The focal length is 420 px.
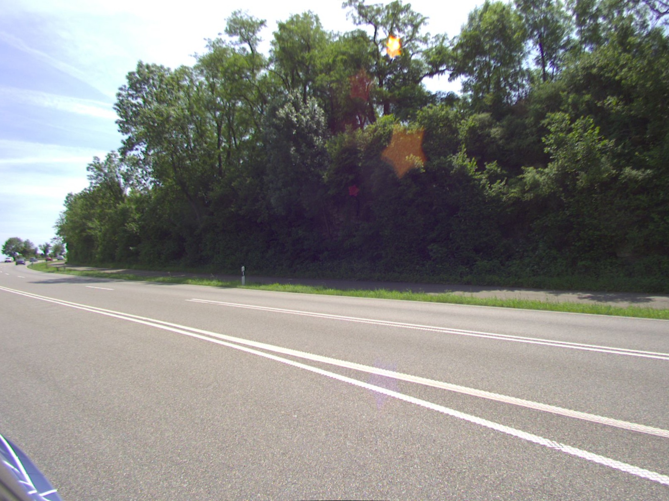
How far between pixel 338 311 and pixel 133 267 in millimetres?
47667

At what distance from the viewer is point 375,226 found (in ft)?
80.1

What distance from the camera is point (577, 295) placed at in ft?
49.6

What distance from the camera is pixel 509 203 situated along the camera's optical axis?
64.6ft

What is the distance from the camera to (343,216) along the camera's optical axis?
26.1 meters

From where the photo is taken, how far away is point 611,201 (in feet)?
54.8

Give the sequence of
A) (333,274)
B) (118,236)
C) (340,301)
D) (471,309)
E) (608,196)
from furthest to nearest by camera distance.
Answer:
(118,236) → (333,274) → (608,196) → (340,301) → (471,309)

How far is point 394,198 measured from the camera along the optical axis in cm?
2255

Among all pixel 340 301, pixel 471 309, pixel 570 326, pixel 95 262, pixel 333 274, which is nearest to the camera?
pixel 570 326

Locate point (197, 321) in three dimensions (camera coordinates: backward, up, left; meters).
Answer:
(-9.95, -1.63, 3.22)

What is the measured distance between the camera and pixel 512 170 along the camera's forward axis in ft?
74.0

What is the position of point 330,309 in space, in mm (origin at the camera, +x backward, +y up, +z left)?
(-11660, -1608, 109)

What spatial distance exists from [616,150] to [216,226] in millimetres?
31864

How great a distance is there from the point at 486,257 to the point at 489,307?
9.62 m

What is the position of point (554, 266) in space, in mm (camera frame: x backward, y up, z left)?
(-17710, -652, -9480)

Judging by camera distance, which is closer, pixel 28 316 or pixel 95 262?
pixel 28 316

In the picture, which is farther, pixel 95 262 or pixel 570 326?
pixel 95 262

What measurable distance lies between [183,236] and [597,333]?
40752 millimetres

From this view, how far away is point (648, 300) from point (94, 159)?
6201cm

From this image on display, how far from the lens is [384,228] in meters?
23.8

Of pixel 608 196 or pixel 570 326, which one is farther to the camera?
pixel 608 196

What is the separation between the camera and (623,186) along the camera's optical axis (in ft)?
53.3

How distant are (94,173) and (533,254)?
56.1m
